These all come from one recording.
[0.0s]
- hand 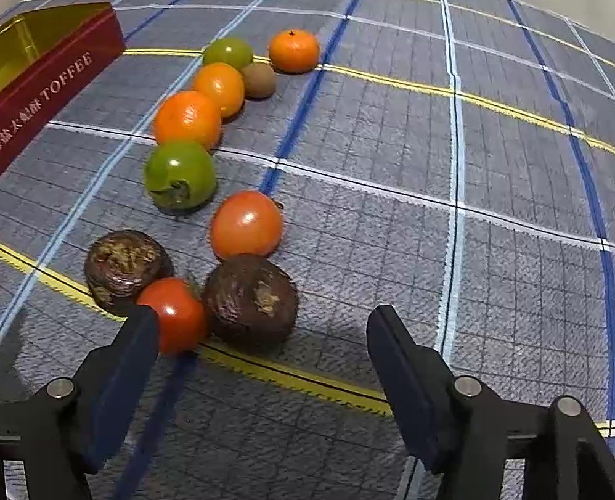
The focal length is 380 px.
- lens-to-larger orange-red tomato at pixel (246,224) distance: 15.7 cm
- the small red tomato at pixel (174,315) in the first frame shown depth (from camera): 13.4 cm
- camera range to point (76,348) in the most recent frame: 14.8 cm
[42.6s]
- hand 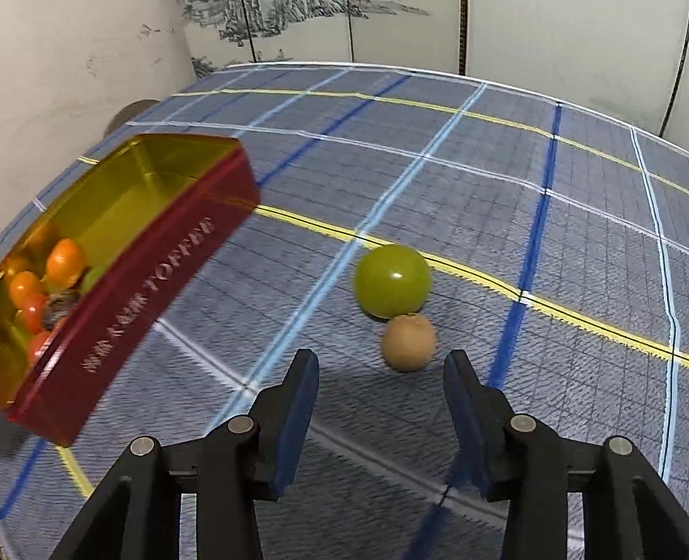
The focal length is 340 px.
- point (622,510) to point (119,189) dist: 40.3 cm
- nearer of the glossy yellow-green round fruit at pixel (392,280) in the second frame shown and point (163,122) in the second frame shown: The glossy yellow-green round fruit at pixel (392,280) in the second frame shown
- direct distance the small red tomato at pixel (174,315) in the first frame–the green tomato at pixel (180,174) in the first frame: 6.9 cm
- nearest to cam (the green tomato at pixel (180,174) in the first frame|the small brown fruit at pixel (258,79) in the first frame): The green tomato
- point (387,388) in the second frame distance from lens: 14.7 cm
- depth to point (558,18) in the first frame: 39.0 cm
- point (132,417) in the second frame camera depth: 15.0 cm
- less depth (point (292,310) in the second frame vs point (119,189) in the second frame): Point (292,310) in the second frame
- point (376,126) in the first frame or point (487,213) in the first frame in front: Point (487,213) in the first frame
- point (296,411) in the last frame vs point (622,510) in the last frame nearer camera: Point (622,510) in the last frame
